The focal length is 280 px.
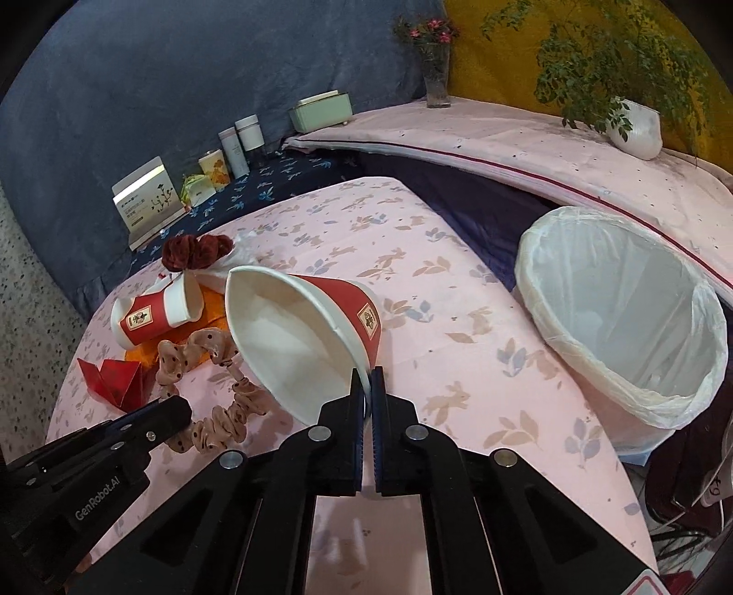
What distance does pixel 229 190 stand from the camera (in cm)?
75.5

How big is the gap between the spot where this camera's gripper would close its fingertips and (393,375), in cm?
5.6

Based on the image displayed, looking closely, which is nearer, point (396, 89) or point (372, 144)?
point (372, 144)

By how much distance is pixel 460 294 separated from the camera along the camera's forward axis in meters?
0.217

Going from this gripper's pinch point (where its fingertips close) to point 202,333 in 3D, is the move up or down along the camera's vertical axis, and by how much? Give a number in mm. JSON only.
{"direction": "up", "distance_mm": 23}

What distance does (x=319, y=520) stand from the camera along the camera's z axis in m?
0.123

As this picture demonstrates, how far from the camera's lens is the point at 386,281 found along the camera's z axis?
0.251m

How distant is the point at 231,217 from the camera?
592 millimetres

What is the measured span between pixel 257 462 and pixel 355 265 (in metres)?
0.226

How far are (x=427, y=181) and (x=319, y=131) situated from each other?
1.279 ft

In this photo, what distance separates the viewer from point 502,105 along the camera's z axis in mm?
809

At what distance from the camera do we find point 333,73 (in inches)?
31.12

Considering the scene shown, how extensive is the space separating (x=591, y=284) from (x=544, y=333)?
0.223 metres

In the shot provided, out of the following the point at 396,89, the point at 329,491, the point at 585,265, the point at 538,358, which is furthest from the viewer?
the point at 396,89

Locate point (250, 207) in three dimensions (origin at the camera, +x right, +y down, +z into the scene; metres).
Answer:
(-0.285, -0.244, 0.616)

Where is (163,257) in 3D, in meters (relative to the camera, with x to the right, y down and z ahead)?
(-0.175, -0.043, 0.194)

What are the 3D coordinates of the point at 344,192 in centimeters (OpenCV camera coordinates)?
(-3.7, -18.0, 41.9)

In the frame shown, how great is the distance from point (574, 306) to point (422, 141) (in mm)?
378

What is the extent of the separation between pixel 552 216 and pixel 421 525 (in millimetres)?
302

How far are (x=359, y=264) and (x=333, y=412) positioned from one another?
202 mm

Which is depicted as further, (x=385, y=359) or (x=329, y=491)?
(x=385, y=359)

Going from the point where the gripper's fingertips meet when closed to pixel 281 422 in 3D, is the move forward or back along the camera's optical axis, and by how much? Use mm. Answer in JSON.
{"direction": "forward", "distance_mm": 43}

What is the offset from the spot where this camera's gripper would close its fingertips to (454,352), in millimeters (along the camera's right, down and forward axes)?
(57, -7, 55)

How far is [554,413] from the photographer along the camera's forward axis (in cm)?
13.4

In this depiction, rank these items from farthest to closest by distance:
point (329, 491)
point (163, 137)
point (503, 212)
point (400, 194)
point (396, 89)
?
1. point (396, 89)
2. point (163, 137)
3. point (503, 212)
4. point (400, 194)
5. point (329, 491)

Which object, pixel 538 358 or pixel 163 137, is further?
pixel 163 137

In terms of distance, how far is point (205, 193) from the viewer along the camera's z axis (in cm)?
74.3
